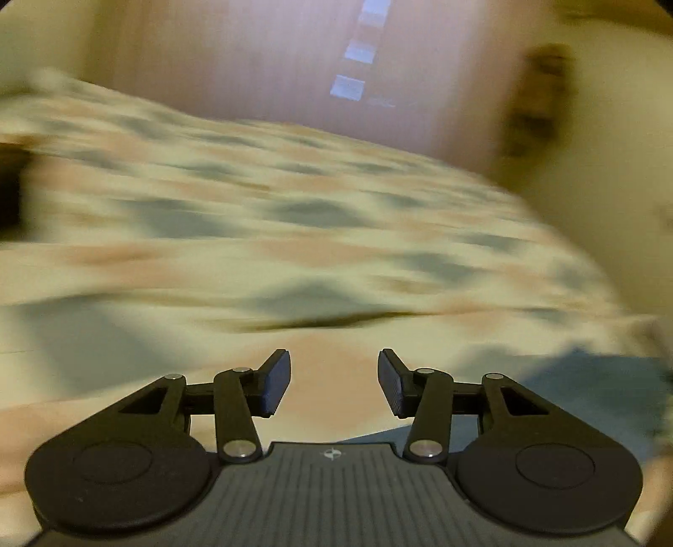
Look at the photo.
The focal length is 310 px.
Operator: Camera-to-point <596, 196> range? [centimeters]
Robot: Approximately 138 centimetres.
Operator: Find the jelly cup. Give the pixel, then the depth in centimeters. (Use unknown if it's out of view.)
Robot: unknown
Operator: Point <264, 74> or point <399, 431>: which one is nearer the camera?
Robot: Point <399, 431>.
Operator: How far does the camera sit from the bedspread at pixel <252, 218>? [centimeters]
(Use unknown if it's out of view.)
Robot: Approximately 49 centimetres.
